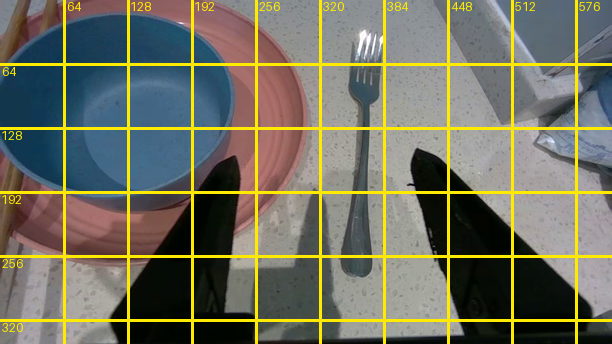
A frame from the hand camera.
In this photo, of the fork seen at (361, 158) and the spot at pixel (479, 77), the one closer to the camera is the fork seen at (361, 158).
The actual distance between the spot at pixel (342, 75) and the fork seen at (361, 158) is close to 8.2 centimetres.
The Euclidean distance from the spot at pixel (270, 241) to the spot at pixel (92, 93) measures 14.9 centimetres.
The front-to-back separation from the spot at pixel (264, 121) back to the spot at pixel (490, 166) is 3.7 centimetres.
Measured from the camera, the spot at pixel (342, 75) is 27.3 centimetres away.
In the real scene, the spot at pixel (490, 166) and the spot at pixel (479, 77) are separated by 9.5 centimetres, point to point.
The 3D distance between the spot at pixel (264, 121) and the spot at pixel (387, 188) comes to 10.6 centimetres.
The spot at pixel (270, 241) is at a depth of 20.7 centimetres.
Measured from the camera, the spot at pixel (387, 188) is 23.8 centimetres away.
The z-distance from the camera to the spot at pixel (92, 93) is 20.1 centimetres.
